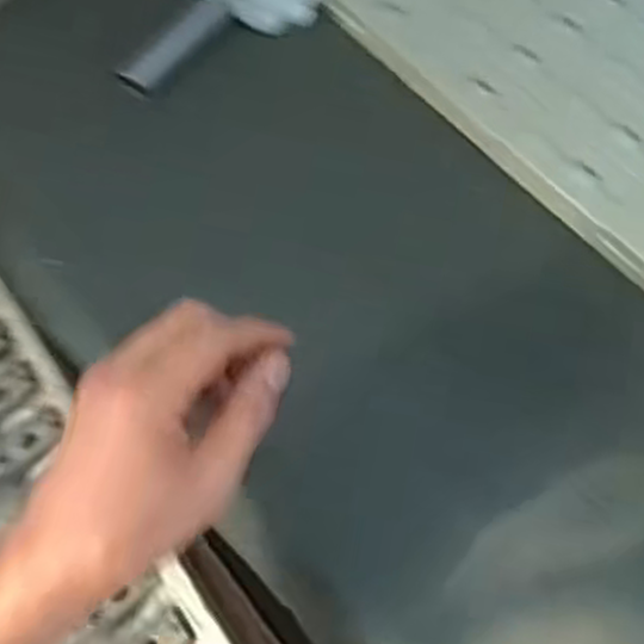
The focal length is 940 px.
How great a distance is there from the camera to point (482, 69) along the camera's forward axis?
2.007 feet

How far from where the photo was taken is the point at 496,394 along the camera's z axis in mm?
572

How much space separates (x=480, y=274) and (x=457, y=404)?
8.2cm

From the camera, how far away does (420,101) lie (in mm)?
616

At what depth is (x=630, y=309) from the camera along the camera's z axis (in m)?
0.557

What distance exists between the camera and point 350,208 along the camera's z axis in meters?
0.608

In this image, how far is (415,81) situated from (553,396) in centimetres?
22.8

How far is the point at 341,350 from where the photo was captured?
59.2cm

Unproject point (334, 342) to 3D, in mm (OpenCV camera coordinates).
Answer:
(10, 11, 594)

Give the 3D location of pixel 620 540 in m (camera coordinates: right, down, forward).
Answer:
(0.159, 0.115, 0.499)

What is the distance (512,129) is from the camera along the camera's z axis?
59.3 cm

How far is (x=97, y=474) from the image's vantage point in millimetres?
432

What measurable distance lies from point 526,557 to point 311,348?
0.596 ft

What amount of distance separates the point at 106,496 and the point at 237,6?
375mm

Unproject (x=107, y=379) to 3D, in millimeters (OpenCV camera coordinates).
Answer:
(-92, 23, 443)

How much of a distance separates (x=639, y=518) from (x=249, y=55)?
0.396 metres

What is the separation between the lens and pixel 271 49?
654mm
